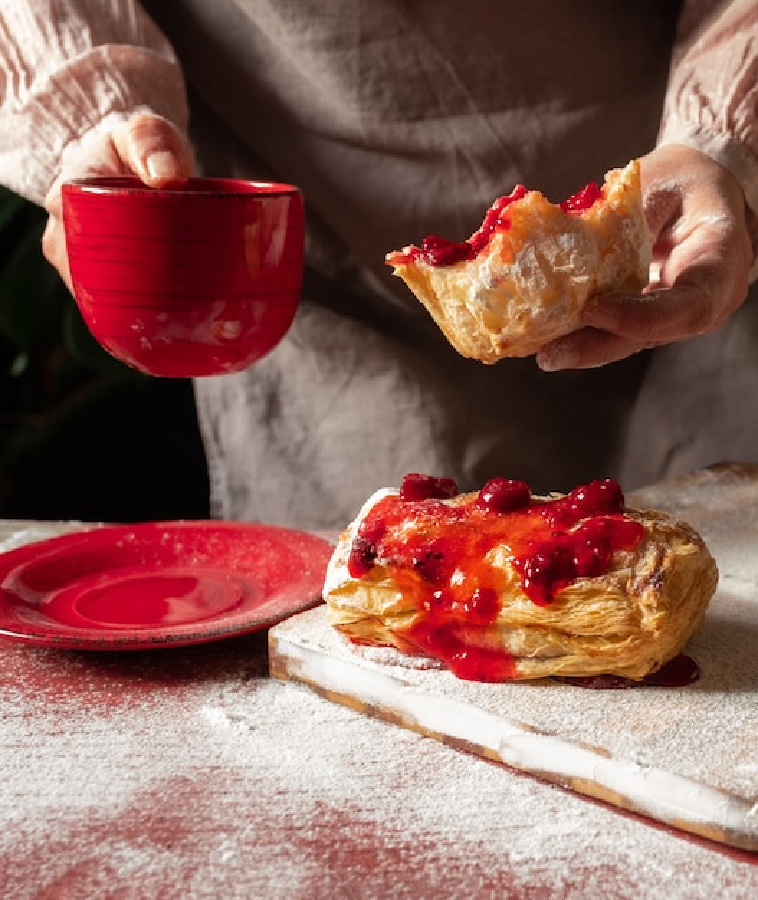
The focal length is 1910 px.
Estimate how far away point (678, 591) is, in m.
0.726
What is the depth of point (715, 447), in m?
1.098
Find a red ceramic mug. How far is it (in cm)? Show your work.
Location: (184, 271)
Endpoints: (69, 256), (299, 282)
Span in the image = √((299 - 69)² + (282 - 256)²) = 231 px
Actual span ≈ 9.2 cm
Distance = focal length × actual span / span in the image = 1910 × 9.2 / 231 = 76.1 cm
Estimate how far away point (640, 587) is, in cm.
72.1
